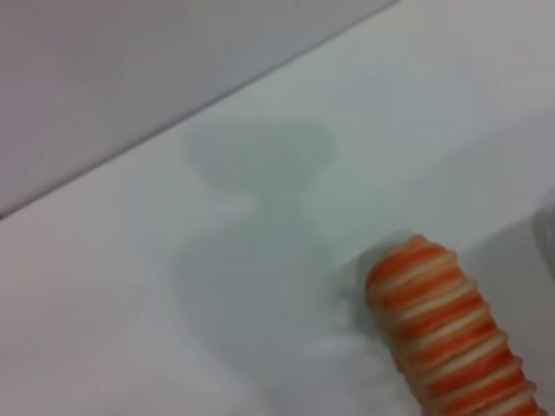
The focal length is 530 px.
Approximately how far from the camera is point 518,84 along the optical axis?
38.6cm

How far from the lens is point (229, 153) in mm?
399

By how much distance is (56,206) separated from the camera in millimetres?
406

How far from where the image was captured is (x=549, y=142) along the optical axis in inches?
14.60

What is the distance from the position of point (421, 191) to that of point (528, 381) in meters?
0.137

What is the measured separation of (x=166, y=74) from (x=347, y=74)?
138mm

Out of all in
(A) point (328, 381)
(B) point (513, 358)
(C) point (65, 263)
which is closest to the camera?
(B) point (513, 358)

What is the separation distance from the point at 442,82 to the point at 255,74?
140 millimetres

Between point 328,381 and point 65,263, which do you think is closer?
point 328,381

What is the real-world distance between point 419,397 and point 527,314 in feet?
0.307

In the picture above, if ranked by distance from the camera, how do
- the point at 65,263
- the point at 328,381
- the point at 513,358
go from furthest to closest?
1. the point at 65,263
2. the point at 328,381
3. the point at 513,358

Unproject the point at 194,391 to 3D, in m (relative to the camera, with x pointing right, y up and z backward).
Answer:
(-0.052, -0.121, -0.356)

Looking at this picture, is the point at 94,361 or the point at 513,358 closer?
the point at 513,358

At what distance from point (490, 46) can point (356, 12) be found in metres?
0.103

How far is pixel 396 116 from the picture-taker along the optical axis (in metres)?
0.390

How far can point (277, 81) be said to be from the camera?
411mm

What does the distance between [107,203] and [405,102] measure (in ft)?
0.772

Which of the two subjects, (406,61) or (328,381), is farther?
(406,61)

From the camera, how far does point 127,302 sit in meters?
0.378

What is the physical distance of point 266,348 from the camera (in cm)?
35.7

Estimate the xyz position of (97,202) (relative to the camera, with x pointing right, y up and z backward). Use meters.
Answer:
(-0.132, 0.006, -0.402)

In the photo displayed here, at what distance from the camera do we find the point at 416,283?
0.310 m

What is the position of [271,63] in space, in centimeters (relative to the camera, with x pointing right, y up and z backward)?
(0.0, 11.3, -40.8)
